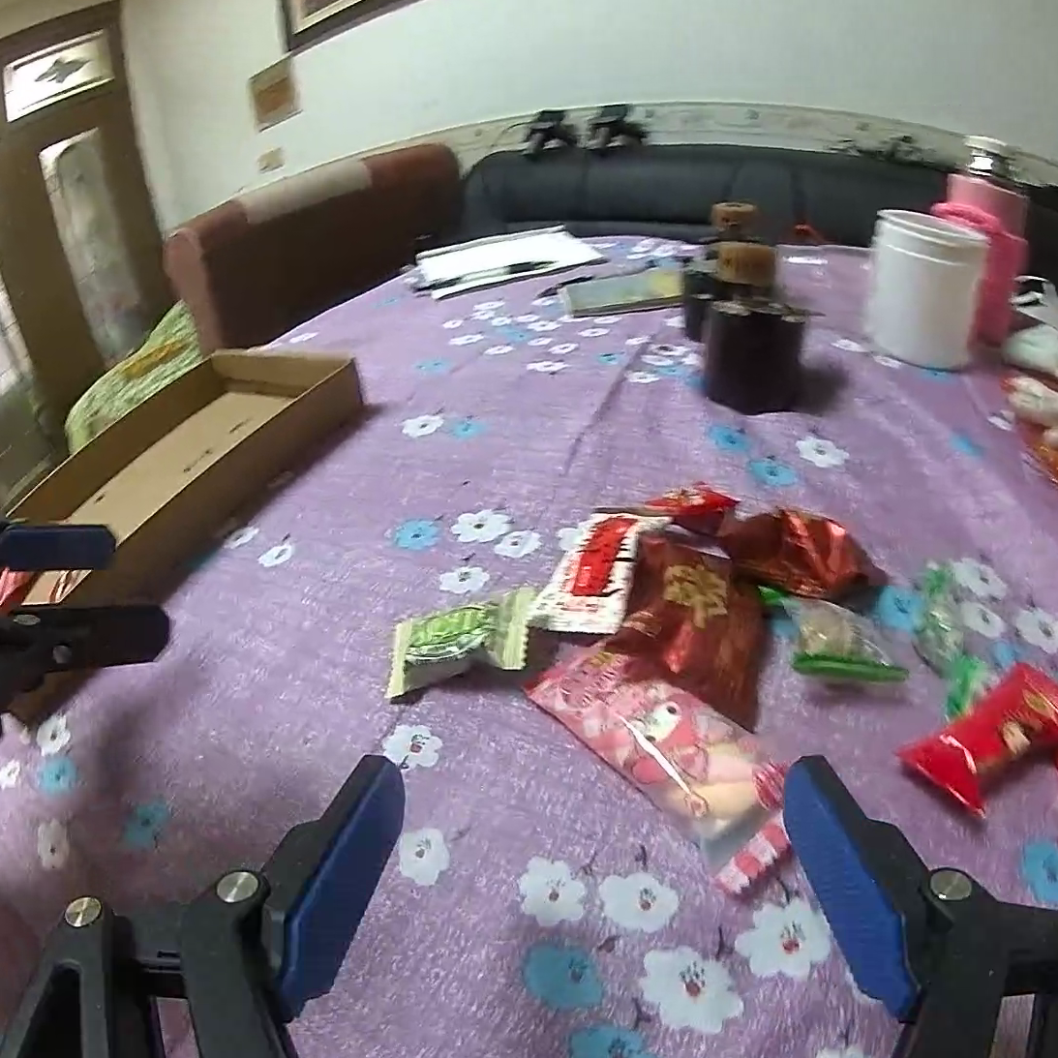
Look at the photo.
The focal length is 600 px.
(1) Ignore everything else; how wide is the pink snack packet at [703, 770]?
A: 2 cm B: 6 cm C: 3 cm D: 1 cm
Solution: C: 3 cm
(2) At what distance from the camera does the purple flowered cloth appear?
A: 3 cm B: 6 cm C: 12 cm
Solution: C: 12 cm
